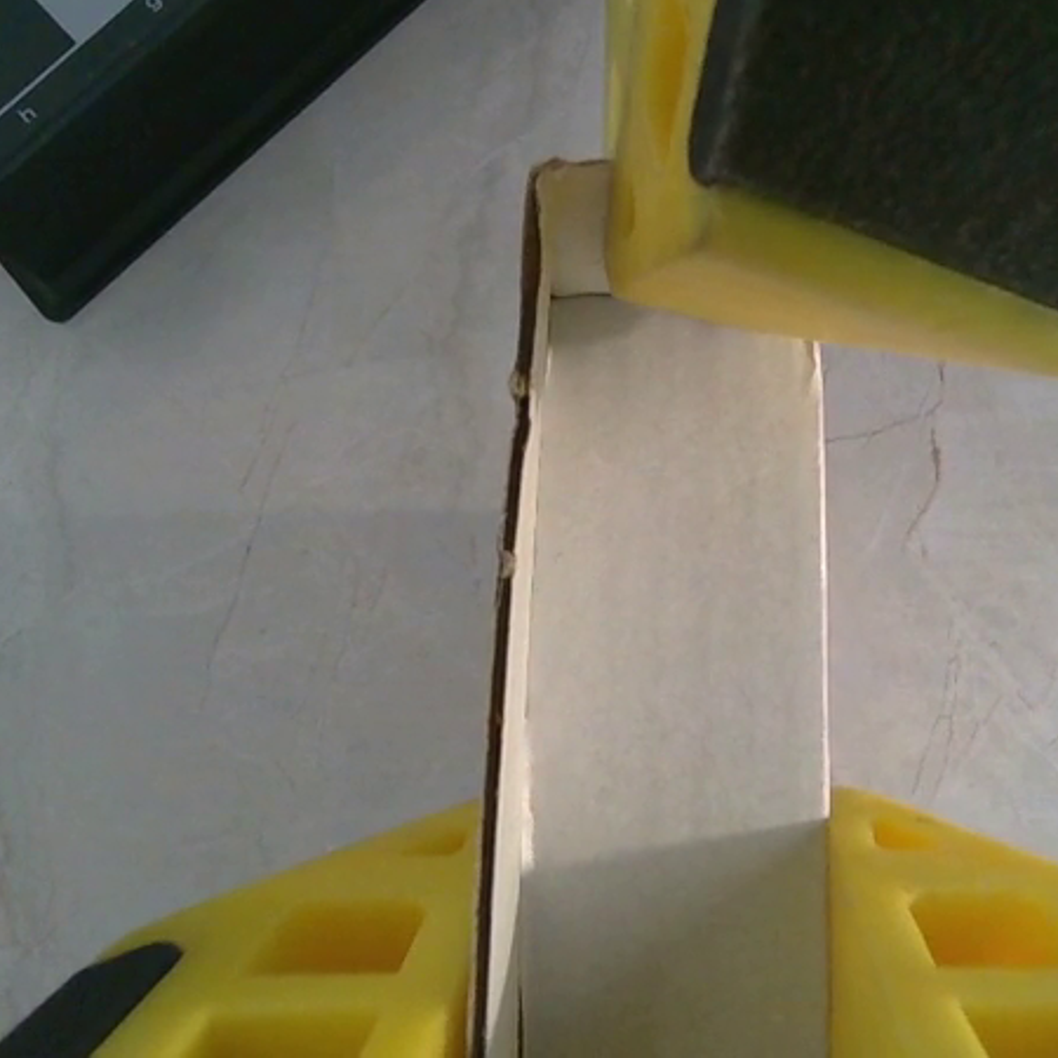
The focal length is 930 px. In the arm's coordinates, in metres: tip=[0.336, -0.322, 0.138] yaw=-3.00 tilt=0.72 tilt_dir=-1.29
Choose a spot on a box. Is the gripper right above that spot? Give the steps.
Box: pixel (671, 539)
Where the gripper would land: (664, 846)
Gap right in the picture ≈ 0.004 m
Gap up in the picture ≈ 0.027 m
Picture right, in the arm's axes = (cos(yaw), sin(yaw)) = (cos(-3.00), sin(-3.00)) = (-0.990, -0.141)
Picture up, in the arm's axes = (-sin(yaw), cos(yaw)) = (0.141, -0.990)
Move = gap right × picture right + gap up × picture up = 0.004 × (-0.990, -0.141) + 0.027 × (0.141, -0.990) = (0.000, -0.027) m
Target = tip + move = (0.336, -0.322) + (0.000, -0.027) = (0.336, -0.349) m
Length of the move = √(0.000² + (-0.027)²) = 0.027 m
Lined up (within 0.02 m)? 0.027 ≥ 0.02, so no
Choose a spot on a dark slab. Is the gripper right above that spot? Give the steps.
Dark slab: pixel (106, 71)
Where the gripper would land: (664, 846)
Gap right in the picture ≈ -0.138 m
Gap up in the picture ≈ 0.162 m
Picture right, in the arm's axes = (cos(yaw), sin(yaw)) = (cos(-3.00), sin(-3.00)) = (-0.990, -0.141)
Picture up, in the arm's axes = (-sin(yaw), cos(yaw)) = (0.141, -0.990)
Move = gap right × picture right + gap up × picture up = -0.138 × (-0.990, -0.141) + 0.162 × (0.141, -0.990) = (0.159, -0.141) m
Target = tip + move = (0.336, -0.322) + (0.159, -0.141) = (0.495, -0.463) m
Length of the move = √(0.159² + (-0.141)²) = 0.213 m
Lined up (within 0.02 m)? 0.213 ≥ 0.02, so no
